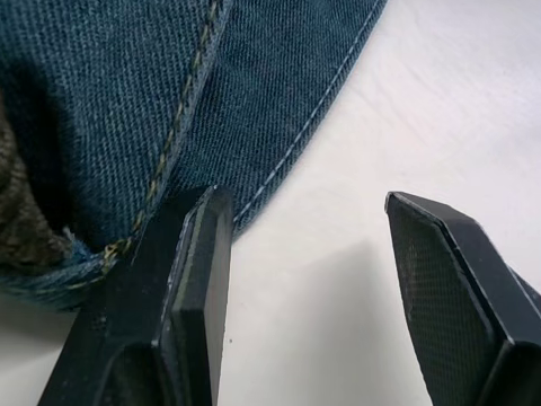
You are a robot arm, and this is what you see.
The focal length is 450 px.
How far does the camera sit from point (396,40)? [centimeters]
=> I'd say 14.2 cm.
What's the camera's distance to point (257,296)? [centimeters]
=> About 9.8 cm from the camera.
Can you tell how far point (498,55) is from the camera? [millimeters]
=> I'd estimate 156 mm.
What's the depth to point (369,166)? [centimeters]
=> Roughly 11.9 cm.
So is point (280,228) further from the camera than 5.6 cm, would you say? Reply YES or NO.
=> YES
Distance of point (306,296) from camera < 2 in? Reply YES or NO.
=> NO
